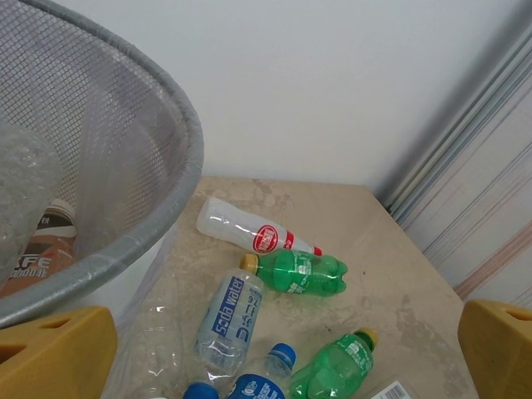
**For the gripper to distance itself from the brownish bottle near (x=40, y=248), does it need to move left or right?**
right

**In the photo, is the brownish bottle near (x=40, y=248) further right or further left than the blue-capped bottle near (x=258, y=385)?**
left

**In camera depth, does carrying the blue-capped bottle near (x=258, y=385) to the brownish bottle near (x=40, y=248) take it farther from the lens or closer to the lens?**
closer

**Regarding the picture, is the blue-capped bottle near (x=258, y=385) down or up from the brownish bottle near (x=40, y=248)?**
down

